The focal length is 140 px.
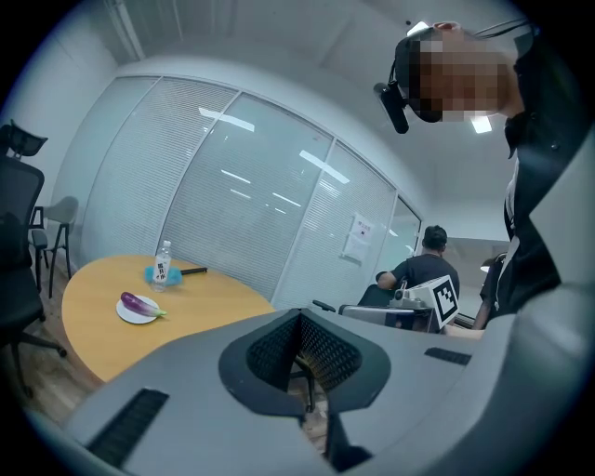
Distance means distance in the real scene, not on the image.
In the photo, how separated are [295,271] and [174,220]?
112.8cm

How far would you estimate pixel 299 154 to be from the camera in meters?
1.213

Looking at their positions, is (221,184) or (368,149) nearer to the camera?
(221,184)

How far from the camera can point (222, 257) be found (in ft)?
3.476

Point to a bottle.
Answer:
[163, 262]

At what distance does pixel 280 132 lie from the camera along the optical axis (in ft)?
3.736

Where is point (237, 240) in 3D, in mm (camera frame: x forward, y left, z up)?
(1090, 493, -18)

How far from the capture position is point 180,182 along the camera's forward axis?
2.981 feet

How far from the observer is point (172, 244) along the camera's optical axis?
3.016 feet

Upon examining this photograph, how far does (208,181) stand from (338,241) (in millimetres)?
1306

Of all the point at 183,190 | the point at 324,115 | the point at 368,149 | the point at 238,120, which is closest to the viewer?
the point at 183,190

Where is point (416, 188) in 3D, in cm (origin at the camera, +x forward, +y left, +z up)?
(187.0, -199.2, 83.9)

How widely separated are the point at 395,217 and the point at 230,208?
6.579 ft

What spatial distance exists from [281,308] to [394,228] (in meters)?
1.752

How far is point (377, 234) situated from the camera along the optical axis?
1570 millimetres

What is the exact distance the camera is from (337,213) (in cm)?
136.9

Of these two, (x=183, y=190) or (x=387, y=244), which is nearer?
(x=183, y=190)

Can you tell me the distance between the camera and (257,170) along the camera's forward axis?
1105 millimetres
